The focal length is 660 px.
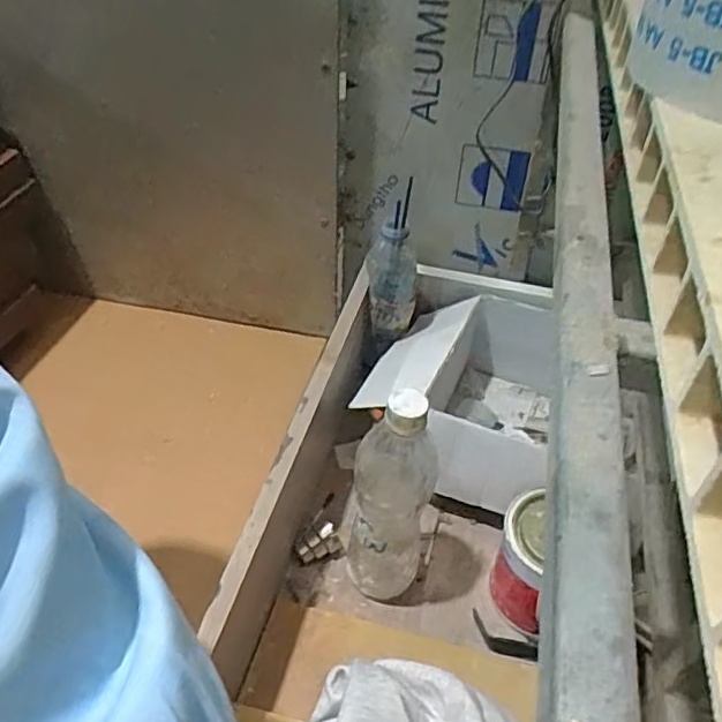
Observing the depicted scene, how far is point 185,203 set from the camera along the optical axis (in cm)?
85.0

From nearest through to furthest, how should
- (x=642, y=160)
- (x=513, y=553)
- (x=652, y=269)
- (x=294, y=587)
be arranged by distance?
(x=652, y=269) < (x=642, y=160) < (x=513, y=553) < (x=294, y=587)

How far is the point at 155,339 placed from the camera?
3.315 ft

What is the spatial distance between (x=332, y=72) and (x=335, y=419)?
38.8 centimetres

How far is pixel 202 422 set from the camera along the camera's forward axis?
1.074 metres

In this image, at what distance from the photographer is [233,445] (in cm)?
108.1

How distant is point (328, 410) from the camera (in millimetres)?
773

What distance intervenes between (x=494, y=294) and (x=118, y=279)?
53.4cm

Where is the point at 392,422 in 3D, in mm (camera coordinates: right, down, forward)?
(24, 46, 496)

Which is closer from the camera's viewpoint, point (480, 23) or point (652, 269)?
point (652, 269)

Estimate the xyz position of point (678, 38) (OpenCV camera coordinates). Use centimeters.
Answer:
(13.2, -13.4, 27.5)

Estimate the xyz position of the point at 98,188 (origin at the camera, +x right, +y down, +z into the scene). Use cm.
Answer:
(-33.9, -22.3, 85.3)

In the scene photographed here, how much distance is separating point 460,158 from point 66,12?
461mm

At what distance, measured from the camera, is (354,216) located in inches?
33.64

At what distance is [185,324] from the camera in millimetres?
987

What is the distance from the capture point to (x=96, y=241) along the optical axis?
91.2 centimetres

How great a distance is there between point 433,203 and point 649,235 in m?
0.543

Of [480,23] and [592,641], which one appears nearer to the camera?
[592,641]

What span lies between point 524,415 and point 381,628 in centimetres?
32.6

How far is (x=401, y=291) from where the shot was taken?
0.741 meters

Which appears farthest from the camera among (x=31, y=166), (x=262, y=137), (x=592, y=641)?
(x=31, y=166)

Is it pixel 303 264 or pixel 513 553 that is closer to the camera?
pixel 513 553

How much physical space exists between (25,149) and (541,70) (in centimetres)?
63.2
